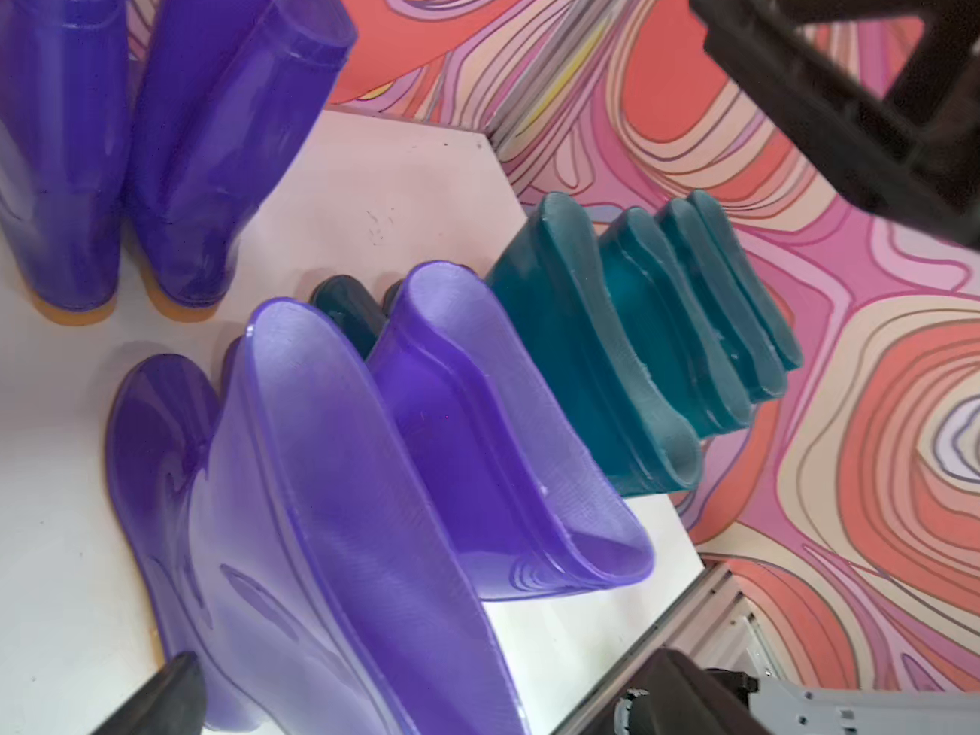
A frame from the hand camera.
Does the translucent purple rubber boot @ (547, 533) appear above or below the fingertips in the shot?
Above

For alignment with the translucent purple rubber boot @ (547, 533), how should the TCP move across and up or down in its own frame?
Right by 4.9 centimeters, then down by 5.0 centimeters

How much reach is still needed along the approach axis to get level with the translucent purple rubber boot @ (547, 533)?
9.6 centimeters

